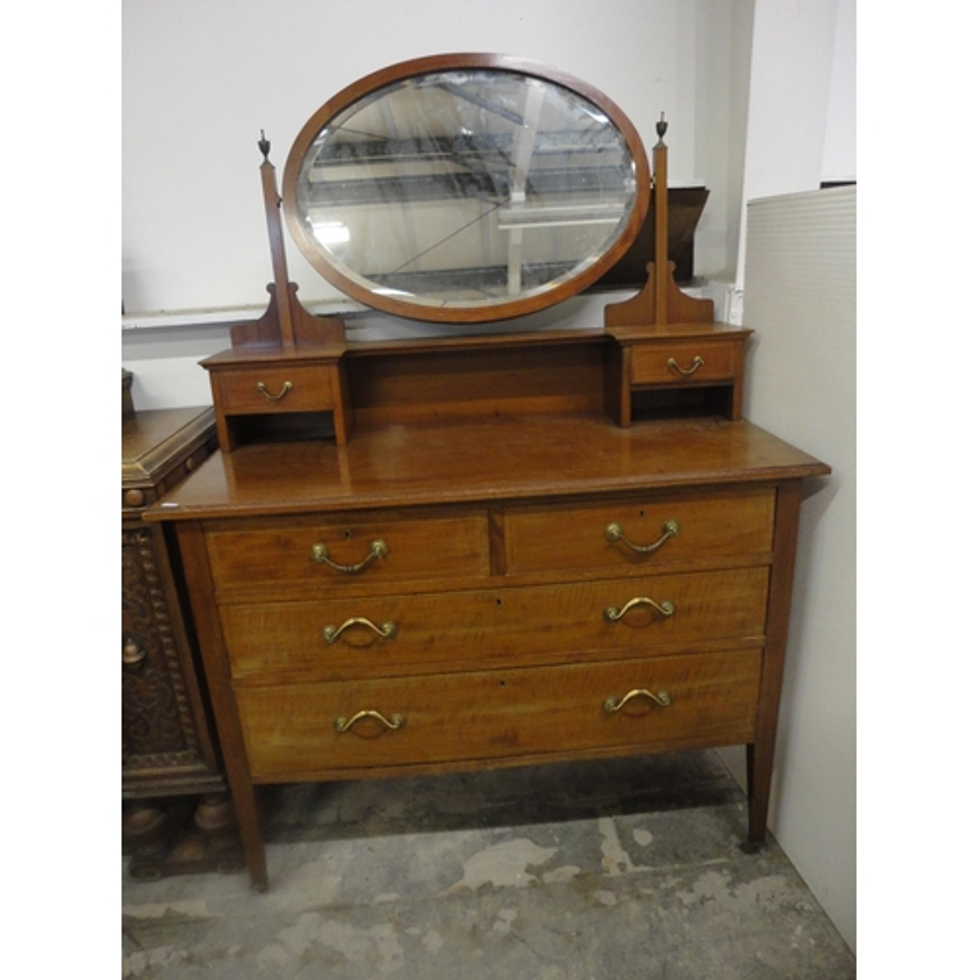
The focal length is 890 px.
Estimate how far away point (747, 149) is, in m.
1.769
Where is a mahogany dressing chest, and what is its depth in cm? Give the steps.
Pixel: (481, 467)
Endpoints: (463, 55), (498, 761)
Apparent span = √((498 − 463)² + (761 − 55)²) = 707 px
Actual span ≈ 131.2 cm
Depth = focal length × actual span ÷ apparent span = 890 × 131.2 ÷ 707 = 165.2 cm
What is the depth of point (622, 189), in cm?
175.5
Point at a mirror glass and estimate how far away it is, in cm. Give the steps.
Pixel: (467, 189)
Endpoints: (283, 196), (647, 177)
Apparent span = √((647 − 283)² + (196 − 177)²) = 364 px
Actual span ≈ 72.0 cm
Depth = focal length × actual span ÷ apparent span = 890 × 72.0 ÷ 364 = 176.0 cm
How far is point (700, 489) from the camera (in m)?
1.533
